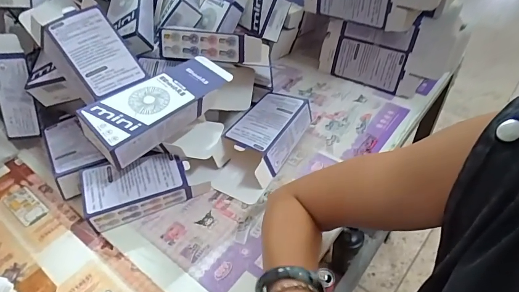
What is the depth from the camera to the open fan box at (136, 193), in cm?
49.0
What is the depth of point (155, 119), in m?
0.450
